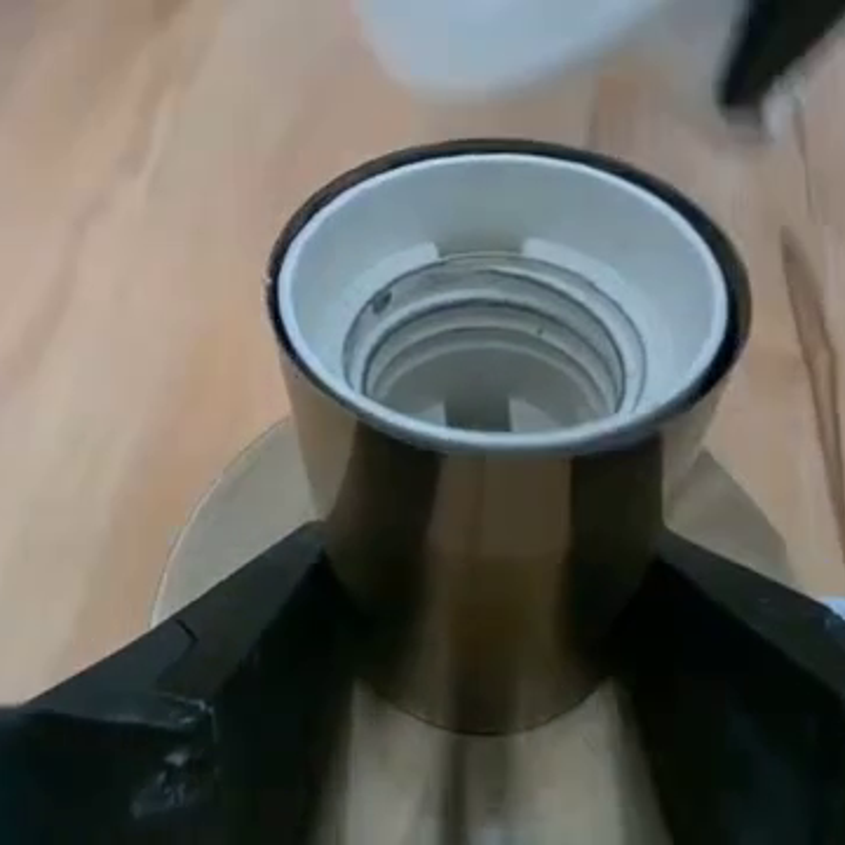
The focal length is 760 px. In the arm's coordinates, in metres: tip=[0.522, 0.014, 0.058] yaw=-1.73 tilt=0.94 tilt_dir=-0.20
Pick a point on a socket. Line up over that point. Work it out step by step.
Socket: at (494, 447)
Spot straight below the gripper: (454, 672)
Offset right in the image ≈ -0.007 m (measured in the arm's xy plane; from this camera angle, the point appears right of the landing spot)
Offset up in the image ≈ -0.013 m (measured in the arm's xy plane; from this camera angle, the point appears above the landing spot)
Image right, in the arm's axes = (cos(yaw), sin(yaw)) = (cos(-1.73), sin(-1.73)) = (-0.159, -0.987)
Image up, in the arm's axes = (-sin(yaw), cos(yaw)) = (0.987, -0.159)
Move = offset right × image right + offset up × image up = -0.007 × (-0.159, -0.987) + (-0.013) × (0.987, -0.159) = (-0.012, 0.009) m
Goal = tip + move = (0.522, 0.014) + (-0.012, 0.009) = (0.510, 0.023) m
Distance to move = √((-0.012)² + 0.009²) = 0.015 m
Lined up before moving (within 0.02 m)? 0.015 < 0.02, so yes
